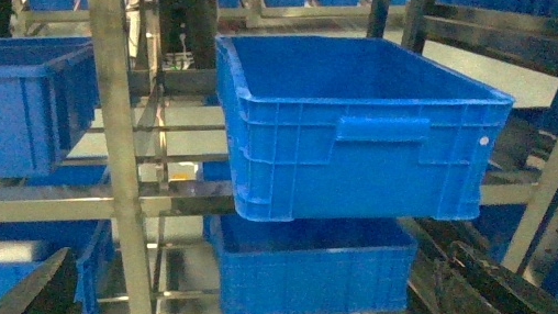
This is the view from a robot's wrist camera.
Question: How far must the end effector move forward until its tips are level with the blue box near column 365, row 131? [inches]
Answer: The approach-axis offset between the TCP and the blue box near column 365, row 131 is 14.1 in.

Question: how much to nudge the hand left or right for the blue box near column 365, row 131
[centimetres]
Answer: The side-to-side move that centers the gripper on the blue box near column 365, row 131 is 14.9 cm to the right.

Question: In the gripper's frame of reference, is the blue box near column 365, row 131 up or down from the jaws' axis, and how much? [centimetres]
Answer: In the gripper frame, the vertical correction needed to align with the blue box near column 365, row 131 is 15.8 cm down.

